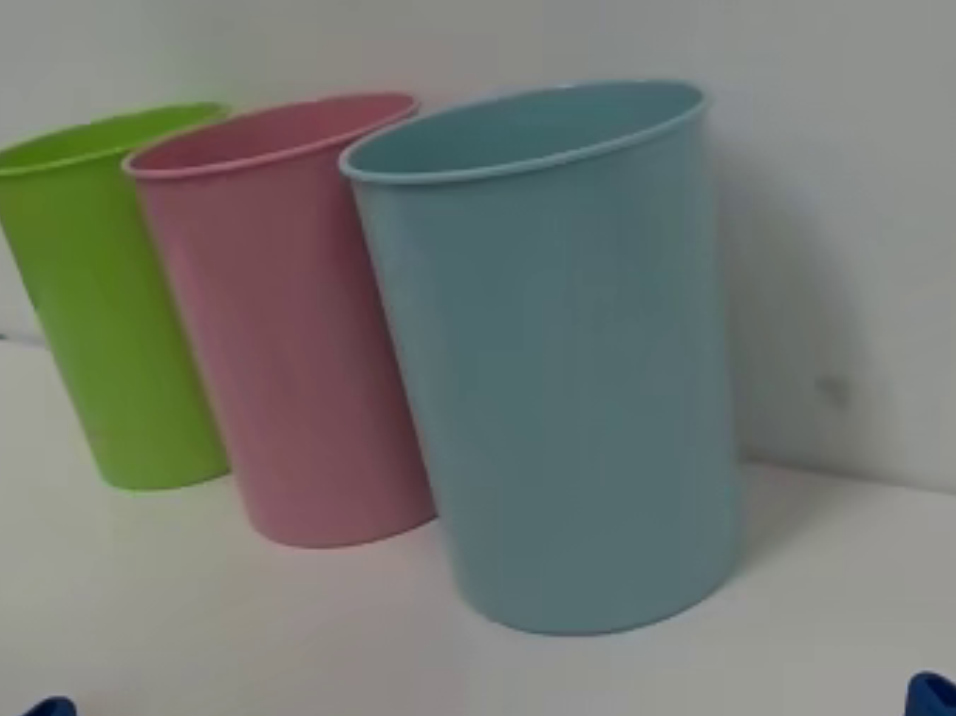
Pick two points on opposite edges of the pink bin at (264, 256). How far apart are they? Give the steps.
Real size: about 26.5 cm
Endpoints: (267, 112), (349, 543)
Apparent size = sqrt((349 - 267)^2 + (543 - 112)^2) = 439 px
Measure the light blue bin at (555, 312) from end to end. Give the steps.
Real size: about 26.2 cm
Endpoints: (520, 95), (577, 632)
Apparent size = sqrt((577 - 520)^2 + (632 - 95)^2) = 540 px
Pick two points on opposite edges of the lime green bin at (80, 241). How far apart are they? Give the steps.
Real size: about 26.5 cm
Endpoints: (99, 123), (189, 483)
Apparent size = sqrt((189 - 99)^2 + (483 - 123)^2) = 371 px
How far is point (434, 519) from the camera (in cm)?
63.3
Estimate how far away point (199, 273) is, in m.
0.566
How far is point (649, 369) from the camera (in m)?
0.457
